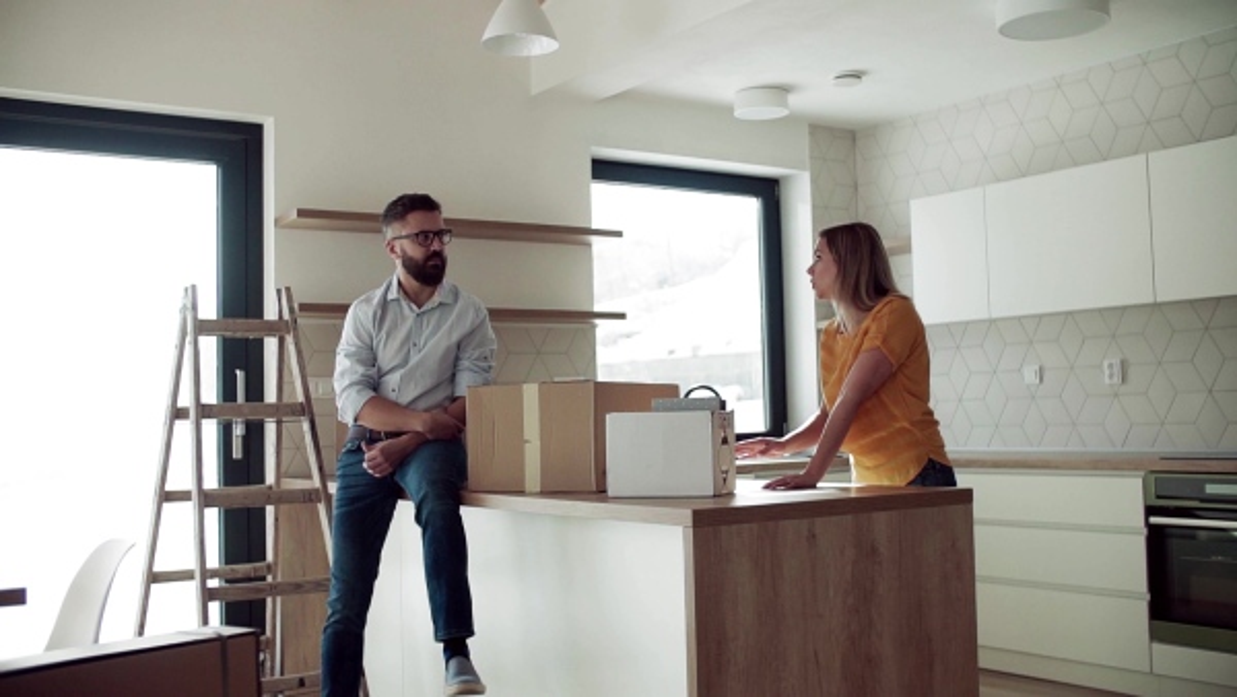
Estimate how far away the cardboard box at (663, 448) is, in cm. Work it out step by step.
Opposite edges: (605, 454), (734, 454)
True span ~ 26.9 cm
Span in the image = 734 - 605 = 129 px
Focal length ~ 1280 px
Distance from the camera = focal length * true span / span in the image = 1280 * 26.9 / 129 = 266.9 cm
